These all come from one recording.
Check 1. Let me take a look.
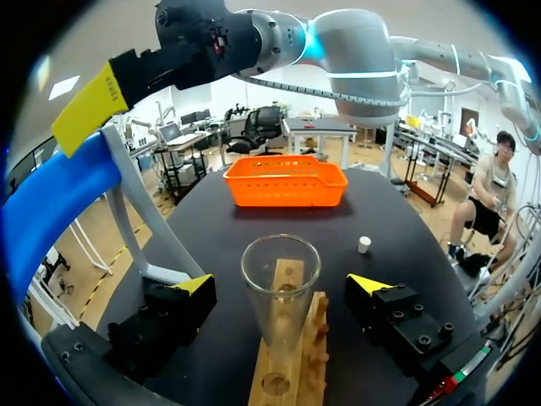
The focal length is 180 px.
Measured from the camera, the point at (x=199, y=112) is 4.51 metres away.
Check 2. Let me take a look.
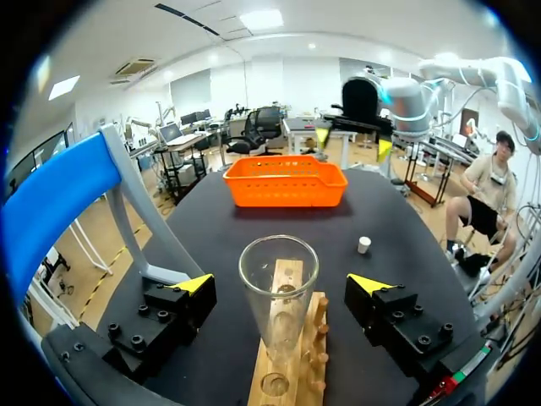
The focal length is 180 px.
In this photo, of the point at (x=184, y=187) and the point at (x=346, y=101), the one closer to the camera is the point at (x=346, y=101).
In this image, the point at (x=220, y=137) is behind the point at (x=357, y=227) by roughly 1.86 metres.
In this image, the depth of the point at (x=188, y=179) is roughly 2.26 metres.
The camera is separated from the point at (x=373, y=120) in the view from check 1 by 0.19 metres.
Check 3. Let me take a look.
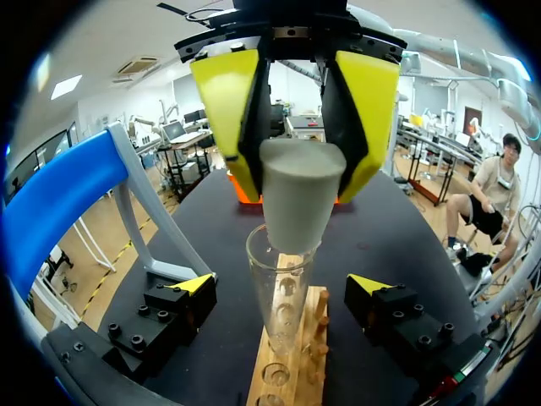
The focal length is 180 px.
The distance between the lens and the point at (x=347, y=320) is 0.20 metres.
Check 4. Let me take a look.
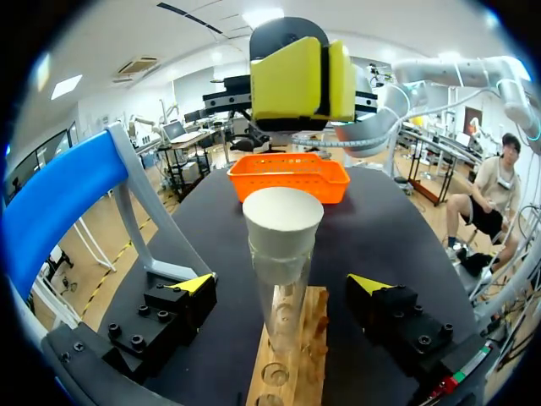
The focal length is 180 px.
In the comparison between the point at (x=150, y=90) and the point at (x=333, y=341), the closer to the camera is the point at (x=333, y=341).
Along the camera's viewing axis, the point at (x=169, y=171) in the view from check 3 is 1.75 metres out.
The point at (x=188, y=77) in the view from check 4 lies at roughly 3.99 metres from the camera.
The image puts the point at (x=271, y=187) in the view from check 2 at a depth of 0.41 metres.
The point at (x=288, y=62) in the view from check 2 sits 3.63 metres from the camera.
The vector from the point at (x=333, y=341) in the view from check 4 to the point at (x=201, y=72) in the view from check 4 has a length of 6.34 metres.
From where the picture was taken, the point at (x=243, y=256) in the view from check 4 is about 0.32 metres away.
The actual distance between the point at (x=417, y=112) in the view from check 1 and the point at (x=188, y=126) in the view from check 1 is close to 7.16 metres.
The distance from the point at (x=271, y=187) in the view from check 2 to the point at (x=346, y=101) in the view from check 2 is 0.24 metres.
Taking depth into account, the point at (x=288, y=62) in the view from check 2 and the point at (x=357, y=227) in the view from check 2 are 5.25 metres apart.
